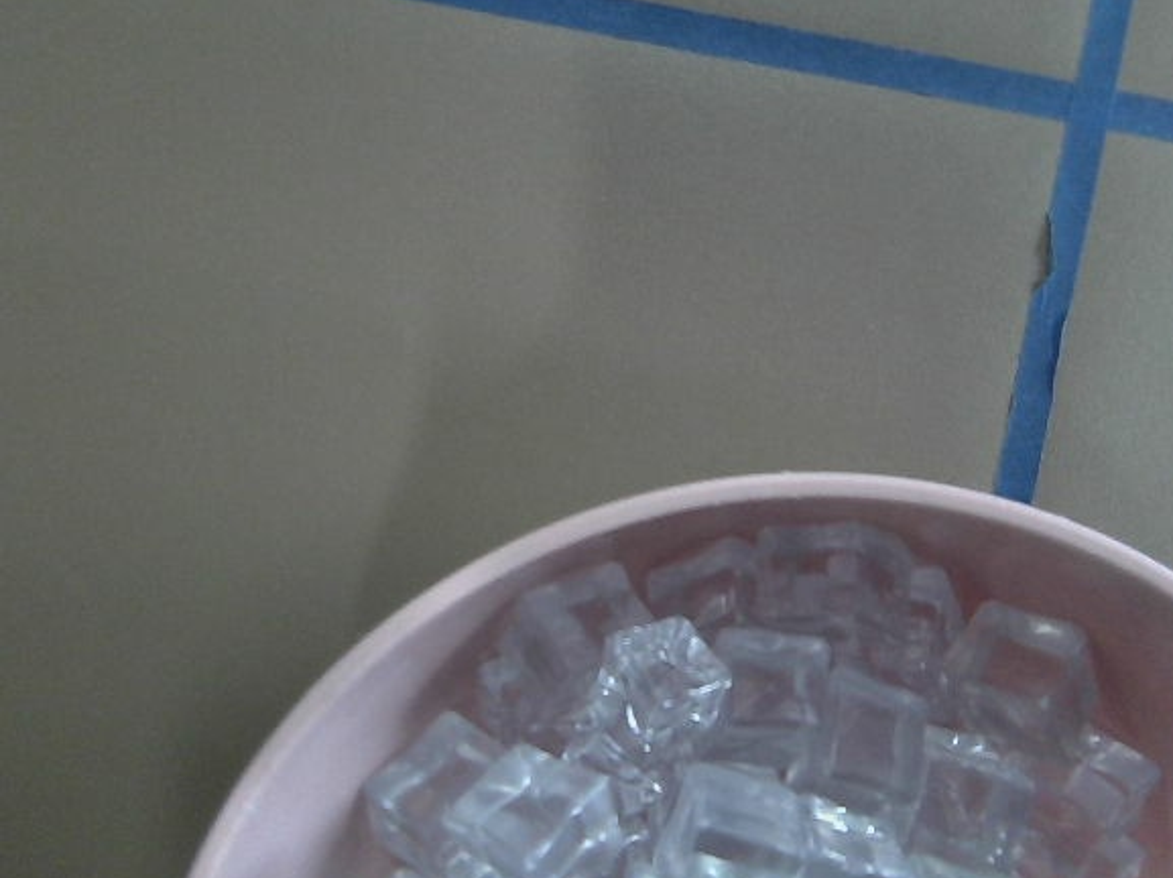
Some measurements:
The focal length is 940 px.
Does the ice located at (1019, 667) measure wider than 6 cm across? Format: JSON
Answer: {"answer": false}
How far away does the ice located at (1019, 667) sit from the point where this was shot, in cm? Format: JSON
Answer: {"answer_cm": 18.8}
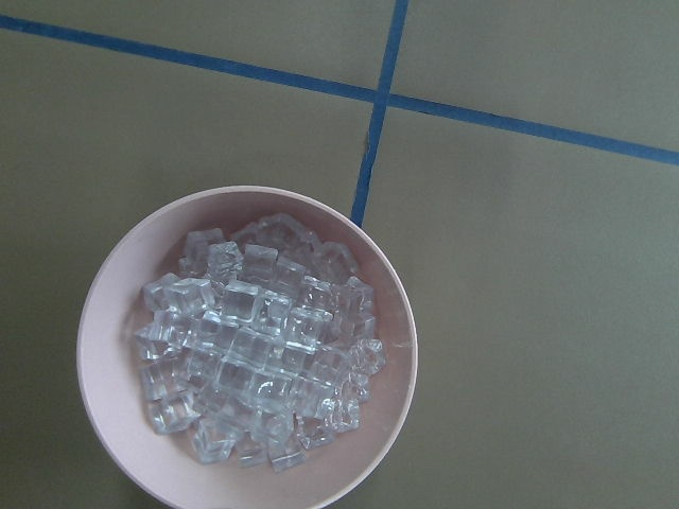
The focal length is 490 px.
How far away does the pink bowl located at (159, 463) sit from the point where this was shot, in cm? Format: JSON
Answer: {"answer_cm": 31.6}
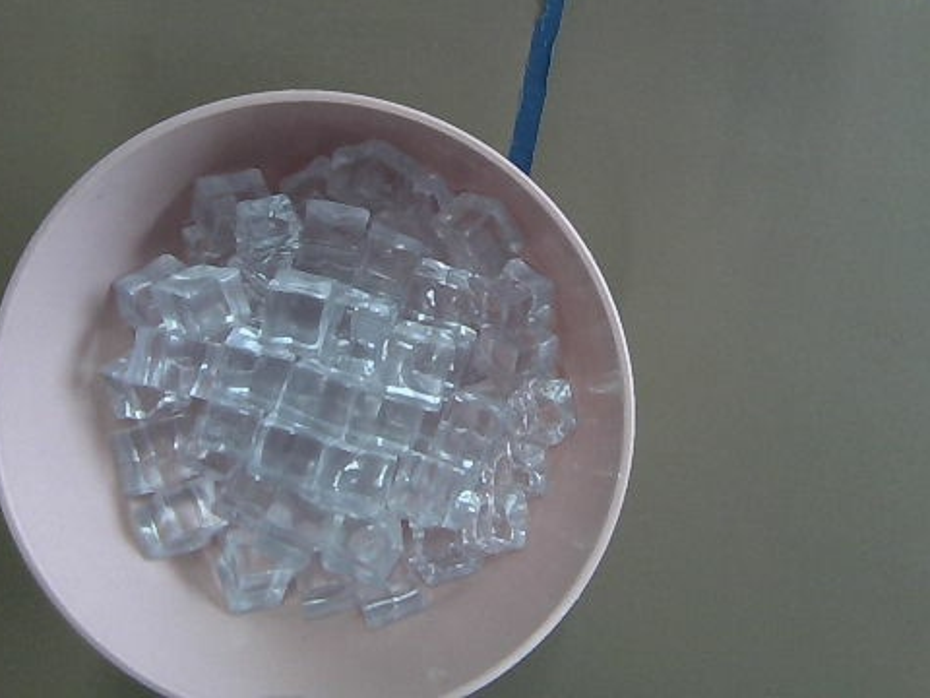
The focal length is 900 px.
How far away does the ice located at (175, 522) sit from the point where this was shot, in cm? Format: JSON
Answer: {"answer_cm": 32.7}
